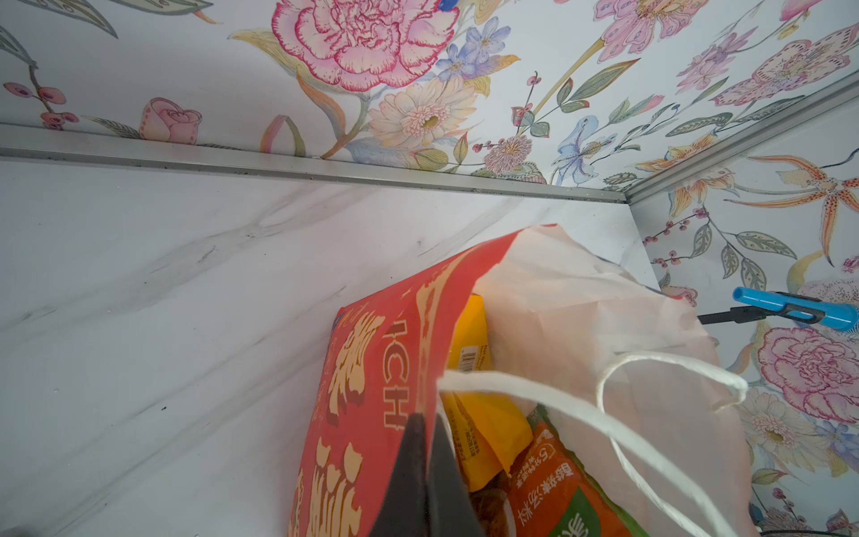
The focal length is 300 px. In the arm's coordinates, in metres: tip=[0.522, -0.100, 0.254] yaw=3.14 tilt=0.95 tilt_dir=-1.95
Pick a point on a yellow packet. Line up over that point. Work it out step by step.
Yellow packet: pixel (490, 428)
Where the gripper would land: (308, 409)
Error right in the image ~ 0.104 m
Error up in the image ~ -0.010 m
Image right, in the arm's axes = (cos(yaw), sin(yaw)) = (cos(3.14), sin(3.14)) = (-1.000, 0.002)
Image up, in the arm's axes = (-sin(yaw), cos(yaw)) = (-0.002, -1.000)
Move = error right * image right + error up * image up = 0.104 * (-1.000, 0.002) + (-0.010) * (-0.002, -1.000) = (-0.104, 0.010) m
New position = tip + move = (0.522, -0.100) + (-0.104, 0.010) = (0.418, -0.090) m
Distance to move = sqrt((-0.104)**2 + 0.010**2) = 0.104 m
Lined up before the move (within 0.02 m)? 0.104 >= 0.02, so no
